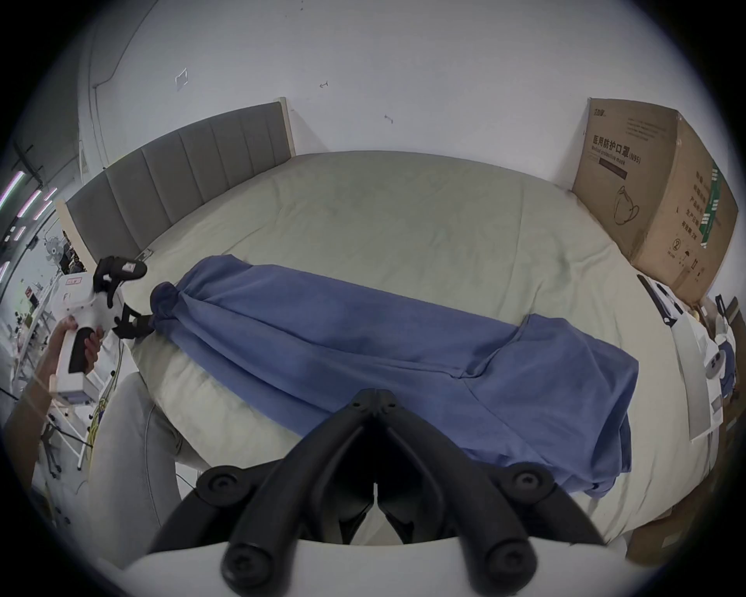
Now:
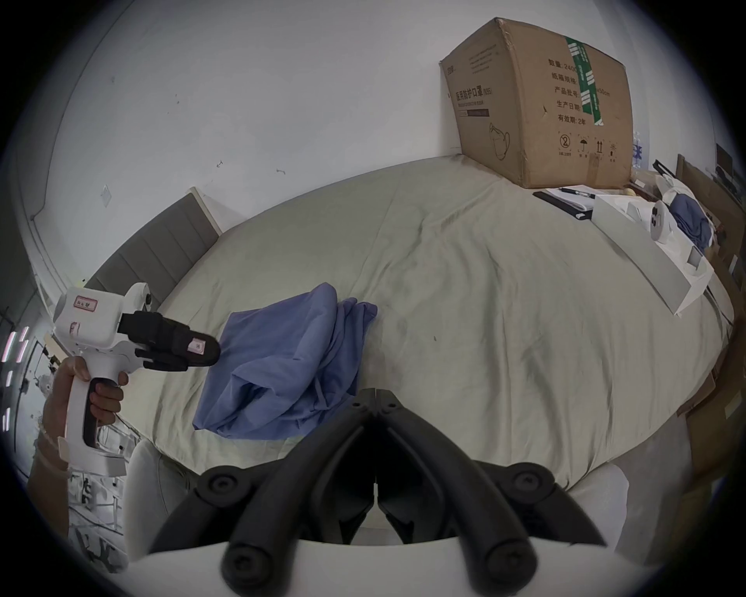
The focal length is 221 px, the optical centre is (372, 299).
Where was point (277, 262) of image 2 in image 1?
[388, 214]
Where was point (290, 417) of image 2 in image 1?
hidden
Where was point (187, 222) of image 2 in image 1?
[264, 128]
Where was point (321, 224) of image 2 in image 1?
[441, 195]
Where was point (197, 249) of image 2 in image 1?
[264, 161]
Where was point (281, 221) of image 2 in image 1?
[382, 169]
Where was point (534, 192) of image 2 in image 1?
[638, 274]
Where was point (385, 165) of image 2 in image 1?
[498, 164]
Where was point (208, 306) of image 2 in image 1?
[277, 226]
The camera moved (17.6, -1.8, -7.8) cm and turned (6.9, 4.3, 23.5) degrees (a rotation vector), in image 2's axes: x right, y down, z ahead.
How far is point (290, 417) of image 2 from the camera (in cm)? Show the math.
In image 1: hidden, so can't triangulate
Depth by eye ~ 17.4 cm
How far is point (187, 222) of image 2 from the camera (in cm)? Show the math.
In image 1: (264, 128)
Lens distortion: too large to triangulate
Depth by eye ~ 91.7 cm
